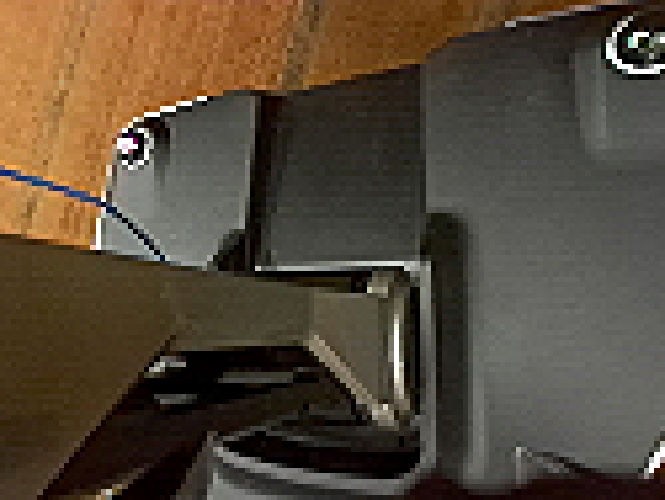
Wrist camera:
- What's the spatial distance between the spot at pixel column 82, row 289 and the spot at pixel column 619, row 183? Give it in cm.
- That's roughly 40 cm.
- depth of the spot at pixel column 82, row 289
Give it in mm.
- It's 126 mm away.
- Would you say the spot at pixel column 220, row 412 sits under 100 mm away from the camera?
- nope
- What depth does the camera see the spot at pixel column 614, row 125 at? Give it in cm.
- About 40 cm.
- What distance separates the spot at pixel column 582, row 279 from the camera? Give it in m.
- 0.38 m, roughly.
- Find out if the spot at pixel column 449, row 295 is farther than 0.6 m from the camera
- nope
